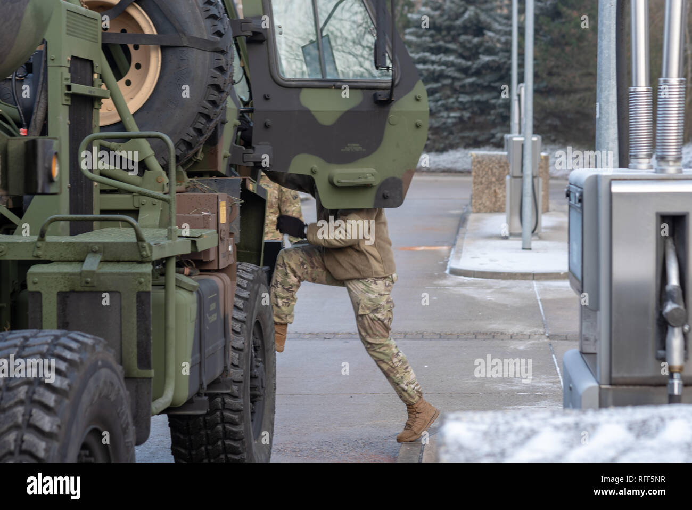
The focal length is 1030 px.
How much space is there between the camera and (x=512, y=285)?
38.9ft

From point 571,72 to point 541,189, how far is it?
28.8 meters

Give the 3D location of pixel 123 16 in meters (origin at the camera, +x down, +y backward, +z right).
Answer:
(-1.02, -4.40, -0.95)

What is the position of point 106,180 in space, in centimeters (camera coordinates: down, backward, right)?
(-26, -363, -85)

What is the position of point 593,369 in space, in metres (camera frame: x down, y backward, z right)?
(0.39, -3.56, 0.86)

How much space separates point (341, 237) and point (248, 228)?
945 millimetres

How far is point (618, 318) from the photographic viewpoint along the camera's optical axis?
3.25 metres

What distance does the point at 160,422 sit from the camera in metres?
6.33

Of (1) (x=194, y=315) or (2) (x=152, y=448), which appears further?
(2) (x=152, y=448)

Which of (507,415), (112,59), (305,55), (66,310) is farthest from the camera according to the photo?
(305,55)

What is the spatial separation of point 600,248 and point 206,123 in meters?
2.02

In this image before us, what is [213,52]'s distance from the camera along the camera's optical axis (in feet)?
14.7

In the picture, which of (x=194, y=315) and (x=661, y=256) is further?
(x=194, y=315)

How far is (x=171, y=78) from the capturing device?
175 inches

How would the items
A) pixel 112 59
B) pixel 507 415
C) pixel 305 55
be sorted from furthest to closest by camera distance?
pixel 305 55, pixel 112 59, pixel 507 415

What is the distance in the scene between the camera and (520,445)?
2664mm

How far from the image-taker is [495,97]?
42781 millimetres

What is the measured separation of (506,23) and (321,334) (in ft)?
115

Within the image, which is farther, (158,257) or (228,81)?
(228,81)

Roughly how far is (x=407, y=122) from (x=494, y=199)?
1615 cm

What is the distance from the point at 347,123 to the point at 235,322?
1.36 m

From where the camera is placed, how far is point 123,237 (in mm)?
3572
